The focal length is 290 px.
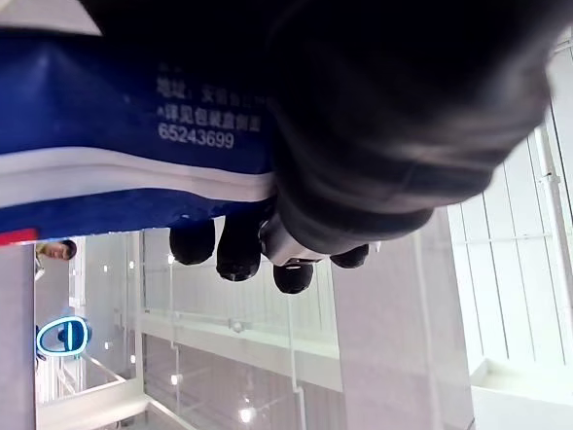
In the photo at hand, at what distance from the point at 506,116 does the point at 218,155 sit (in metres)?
0.062

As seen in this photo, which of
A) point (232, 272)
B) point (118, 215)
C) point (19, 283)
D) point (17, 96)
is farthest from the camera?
point (19, 283)

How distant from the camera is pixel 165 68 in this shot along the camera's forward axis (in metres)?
0.066

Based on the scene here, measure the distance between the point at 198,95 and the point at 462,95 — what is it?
0.054 m

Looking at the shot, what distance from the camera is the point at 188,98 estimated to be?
0.069 m

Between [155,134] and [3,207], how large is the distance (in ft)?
0.126

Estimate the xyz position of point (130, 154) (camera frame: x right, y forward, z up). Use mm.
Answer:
(-37, 71, 14)

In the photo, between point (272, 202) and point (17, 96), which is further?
point (272, 202)

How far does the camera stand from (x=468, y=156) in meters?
0.064

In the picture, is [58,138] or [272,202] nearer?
[58,138]

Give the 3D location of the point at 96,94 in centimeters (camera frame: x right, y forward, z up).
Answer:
(-3.9, 6.1, 2.4)

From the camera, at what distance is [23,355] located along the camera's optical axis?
11.95 inches

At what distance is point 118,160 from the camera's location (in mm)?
71

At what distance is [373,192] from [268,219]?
0.045 metres

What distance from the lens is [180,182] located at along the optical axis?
0.260 feet

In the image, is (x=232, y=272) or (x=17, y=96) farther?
(x=232, y=272)

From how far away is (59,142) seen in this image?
0.063 m

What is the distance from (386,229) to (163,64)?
0.212ft

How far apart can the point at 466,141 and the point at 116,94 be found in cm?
7.2

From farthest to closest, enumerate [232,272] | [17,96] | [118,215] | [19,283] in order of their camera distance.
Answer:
1. [19,283]
2. [232,272]
3. [118,215]
4. [17,96]

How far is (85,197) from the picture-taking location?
0.239 feet

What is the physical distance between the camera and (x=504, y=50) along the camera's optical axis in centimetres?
4.5

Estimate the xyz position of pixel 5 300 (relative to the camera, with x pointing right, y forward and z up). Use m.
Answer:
(-0.291, 0.301, -0.088)
